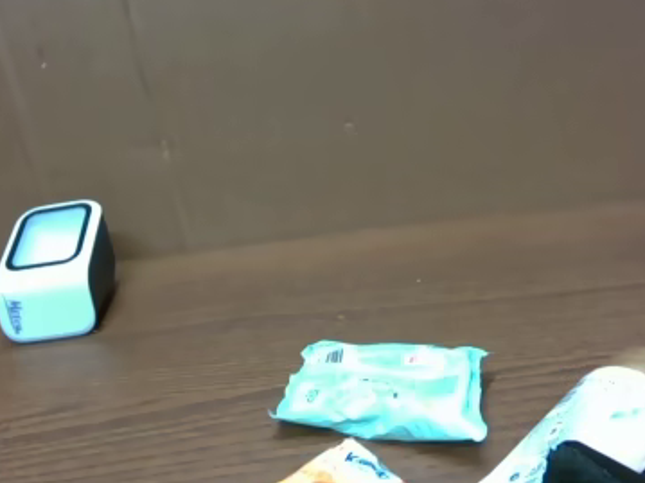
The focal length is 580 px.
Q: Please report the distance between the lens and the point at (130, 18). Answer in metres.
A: Approx. 0.564 m
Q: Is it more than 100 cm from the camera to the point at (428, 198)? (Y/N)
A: N
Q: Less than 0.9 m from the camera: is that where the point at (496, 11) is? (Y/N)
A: Y
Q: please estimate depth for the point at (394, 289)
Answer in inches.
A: Approx. 20.2 in
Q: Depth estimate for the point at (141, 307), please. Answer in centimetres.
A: Approx. 54.3 cm
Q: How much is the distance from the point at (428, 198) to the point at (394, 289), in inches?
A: Approx. 6.5 in
